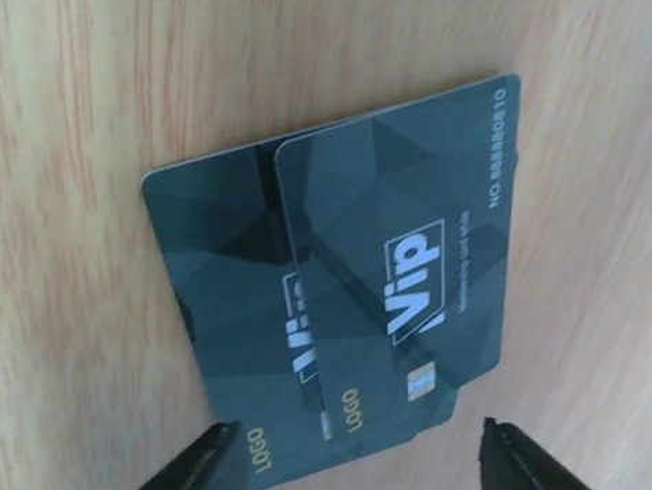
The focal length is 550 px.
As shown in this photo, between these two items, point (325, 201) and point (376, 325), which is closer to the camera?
point (325, 201)

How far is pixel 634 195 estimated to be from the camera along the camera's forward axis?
0.15m

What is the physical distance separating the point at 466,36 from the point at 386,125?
0.02m

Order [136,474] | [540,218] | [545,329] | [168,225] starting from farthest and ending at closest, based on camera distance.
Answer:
1. [545,329]
2. [540,218]
3. [136,474]
4. [168,225]

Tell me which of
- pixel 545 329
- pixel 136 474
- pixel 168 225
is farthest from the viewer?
pixel 545 329

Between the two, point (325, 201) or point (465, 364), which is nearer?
point (325, 201)

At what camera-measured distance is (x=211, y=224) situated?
0.09 meters

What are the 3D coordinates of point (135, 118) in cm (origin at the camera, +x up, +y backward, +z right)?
(1.8, -8.2, -2.8)

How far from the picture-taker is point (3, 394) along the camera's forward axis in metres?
0.09

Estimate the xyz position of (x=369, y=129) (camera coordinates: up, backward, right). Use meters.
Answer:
(0.021, -0.100, 0.008)

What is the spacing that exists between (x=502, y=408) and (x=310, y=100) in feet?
0.42

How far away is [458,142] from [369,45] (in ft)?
0.10

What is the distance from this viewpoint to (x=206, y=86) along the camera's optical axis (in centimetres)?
8.4

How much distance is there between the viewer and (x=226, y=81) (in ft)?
0.28

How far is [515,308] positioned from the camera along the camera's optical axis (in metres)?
0.15

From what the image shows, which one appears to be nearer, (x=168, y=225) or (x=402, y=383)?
(x=168, y=225)

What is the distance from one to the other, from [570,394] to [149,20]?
18.4 centimetres

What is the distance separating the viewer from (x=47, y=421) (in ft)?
0.33

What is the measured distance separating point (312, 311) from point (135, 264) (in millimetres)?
38

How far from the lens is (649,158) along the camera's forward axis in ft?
0.48

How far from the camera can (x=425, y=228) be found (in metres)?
0.12

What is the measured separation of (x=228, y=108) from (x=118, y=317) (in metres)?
0.04

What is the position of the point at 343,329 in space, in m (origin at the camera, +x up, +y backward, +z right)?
(-0.019, -0.121, 0.004)
